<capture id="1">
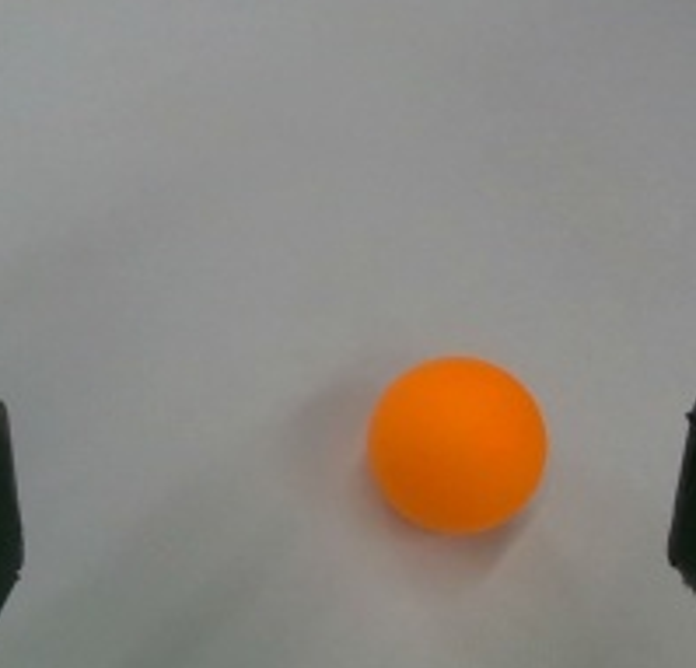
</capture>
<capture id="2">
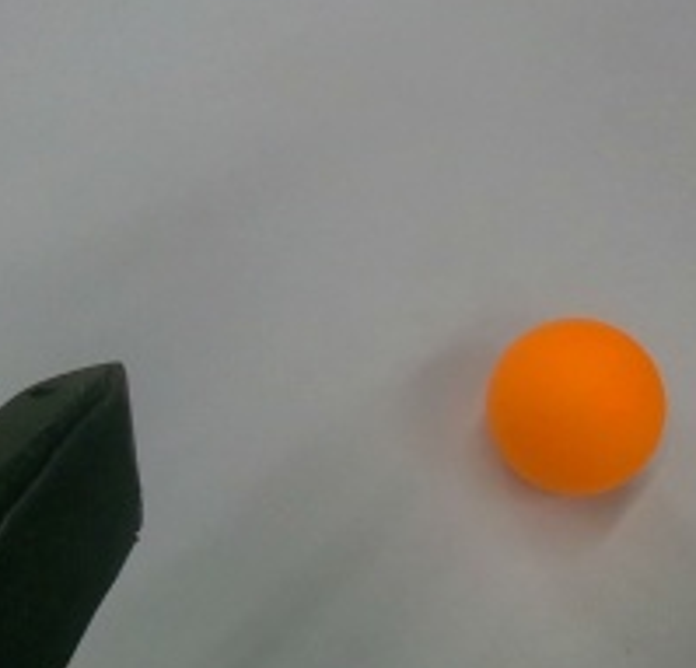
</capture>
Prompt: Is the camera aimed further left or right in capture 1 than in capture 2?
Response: right

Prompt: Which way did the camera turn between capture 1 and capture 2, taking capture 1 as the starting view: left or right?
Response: left

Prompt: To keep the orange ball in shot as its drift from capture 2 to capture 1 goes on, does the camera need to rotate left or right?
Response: left

